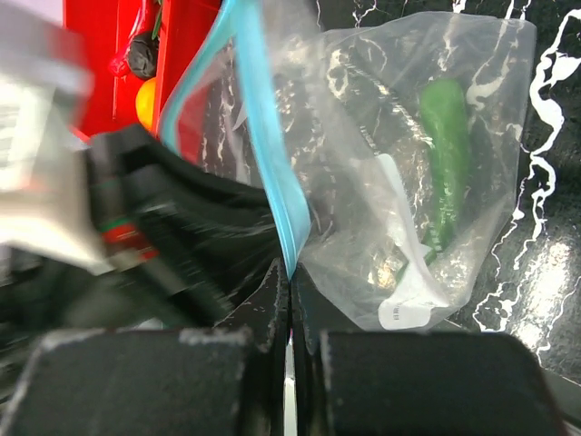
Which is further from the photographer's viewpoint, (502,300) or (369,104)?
(369,104)

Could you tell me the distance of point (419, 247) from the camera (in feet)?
0.91

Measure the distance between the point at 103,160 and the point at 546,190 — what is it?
266 millimetres

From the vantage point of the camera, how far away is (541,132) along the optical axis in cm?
23.5

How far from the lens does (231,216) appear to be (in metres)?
0.16

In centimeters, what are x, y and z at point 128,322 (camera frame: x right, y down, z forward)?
(-6.9, 4.2, 14.8)

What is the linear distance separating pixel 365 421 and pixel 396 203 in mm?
265

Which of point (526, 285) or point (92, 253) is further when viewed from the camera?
point (526, 285)

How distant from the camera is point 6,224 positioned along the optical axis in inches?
3.96

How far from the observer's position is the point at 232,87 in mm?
405

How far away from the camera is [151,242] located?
5.37 inches

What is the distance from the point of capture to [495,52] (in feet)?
0.81

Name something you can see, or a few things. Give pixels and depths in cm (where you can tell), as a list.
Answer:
- blue-teal zip strip (263, 118): 13.0 cm
- orange fruit (145, 103): 44.0 cm
- white label (399, 309)

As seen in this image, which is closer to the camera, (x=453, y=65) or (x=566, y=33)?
(x=566, y=33)

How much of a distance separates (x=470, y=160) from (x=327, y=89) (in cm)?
13.5

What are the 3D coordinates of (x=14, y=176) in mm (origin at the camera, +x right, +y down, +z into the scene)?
(-81, -13, 102)

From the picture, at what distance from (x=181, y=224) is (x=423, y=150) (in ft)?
0.68

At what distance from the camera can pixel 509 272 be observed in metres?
0.26
